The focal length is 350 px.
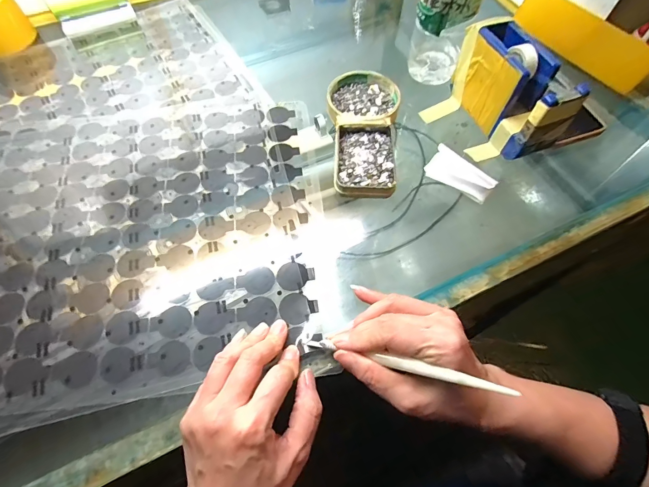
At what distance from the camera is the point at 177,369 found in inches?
10.98

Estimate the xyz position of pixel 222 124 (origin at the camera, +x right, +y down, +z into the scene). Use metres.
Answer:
(-0.119, -0.139, 0.410)

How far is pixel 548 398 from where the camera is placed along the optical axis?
0.273m

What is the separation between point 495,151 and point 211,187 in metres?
0.310

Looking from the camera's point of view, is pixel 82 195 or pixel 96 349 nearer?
pixel 96 349

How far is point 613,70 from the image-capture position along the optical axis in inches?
17.91

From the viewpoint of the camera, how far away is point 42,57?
46.9cm

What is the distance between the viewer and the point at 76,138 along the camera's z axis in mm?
399

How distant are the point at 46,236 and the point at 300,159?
10.16 inches

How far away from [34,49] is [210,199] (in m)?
0.377

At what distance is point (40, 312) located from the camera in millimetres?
298

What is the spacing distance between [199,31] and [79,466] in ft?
1.701

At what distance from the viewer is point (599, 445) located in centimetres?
25.9

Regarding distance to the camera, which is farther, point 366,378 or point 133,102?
point 133,102

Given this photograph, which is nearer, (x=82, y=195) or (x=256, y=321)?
(x=256, y=321)

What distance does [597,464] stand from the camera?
26.0cm

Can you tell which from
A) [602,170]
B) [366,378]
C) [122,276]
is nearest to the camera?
[366,378]

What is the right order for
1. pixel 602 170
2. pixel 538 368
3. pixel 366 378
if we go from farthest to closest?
pixel 538 368, pixel 602 170, pixel 366 378

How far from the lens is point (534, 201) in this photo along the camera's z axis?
0.599 m

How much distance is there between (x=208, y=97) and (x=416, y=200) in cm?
34.1

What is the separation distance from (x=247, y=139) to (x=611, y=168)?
1.818ft

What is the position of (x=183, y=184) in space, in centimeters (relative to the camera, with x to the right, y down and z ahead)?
(-14.8, -6.1, 36.7)

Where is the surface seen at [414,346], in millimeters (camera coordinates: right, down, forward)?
(60, 69, 235)
